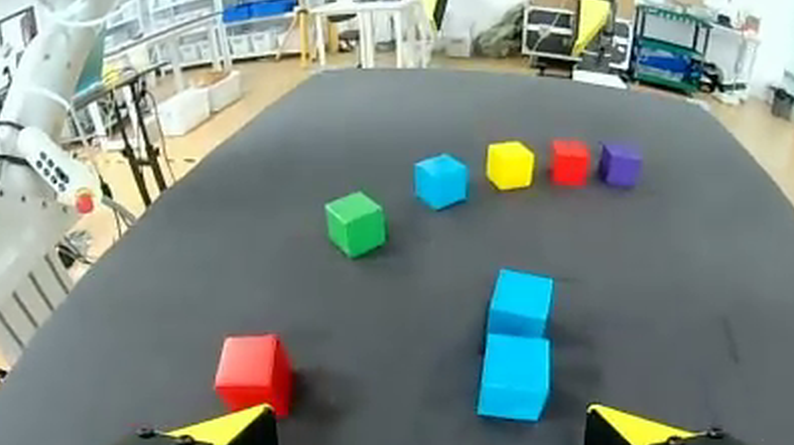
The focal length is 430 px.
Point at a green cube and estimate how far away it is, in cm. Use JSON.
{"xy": [355, 218], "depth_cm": 27.4}
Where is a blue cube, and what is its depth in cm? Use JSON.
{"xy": [516, 363], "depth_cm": 18.8}
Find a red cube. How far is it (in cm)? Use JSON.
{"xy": [256, 377], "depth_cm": 17.5}
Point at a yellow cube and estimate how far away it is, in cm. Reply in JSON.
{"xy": [510, 162], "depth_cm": 34.8}
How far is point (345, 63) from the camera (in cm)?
355.7
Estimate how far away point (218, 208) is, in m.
0.340
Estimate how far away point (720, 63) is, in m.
3.372
